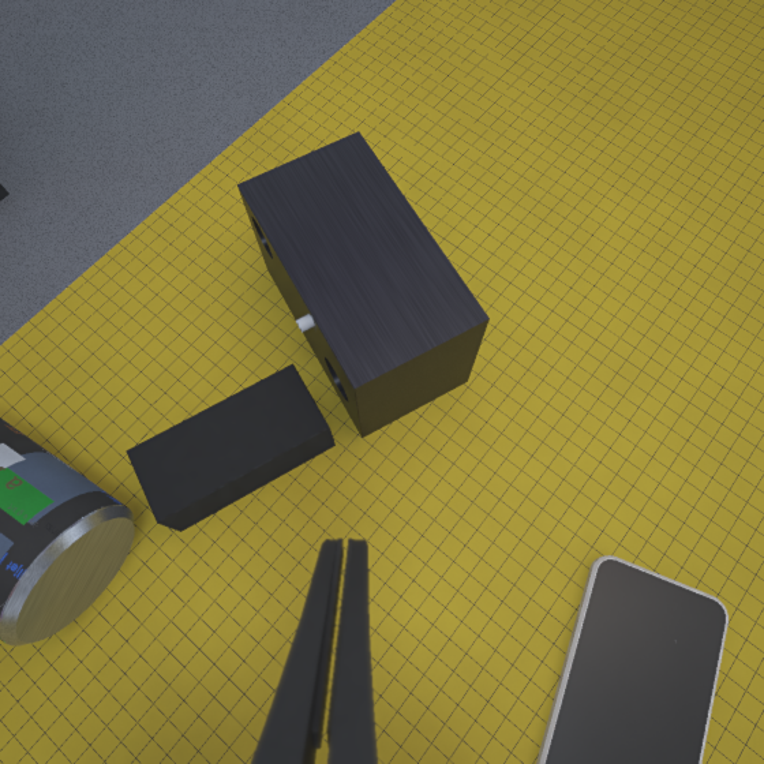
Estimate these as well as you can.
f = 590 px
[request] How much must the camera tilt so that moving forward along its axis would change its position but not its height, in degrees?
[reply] 69
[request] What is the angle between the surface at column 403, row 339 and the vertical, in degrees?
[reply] 90
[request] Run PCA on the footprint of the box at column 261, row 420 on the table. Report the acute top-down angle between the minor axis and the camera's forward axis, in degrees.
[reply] 30
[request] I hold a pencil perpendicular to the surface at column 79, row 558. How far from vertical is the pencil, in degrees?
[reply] 90
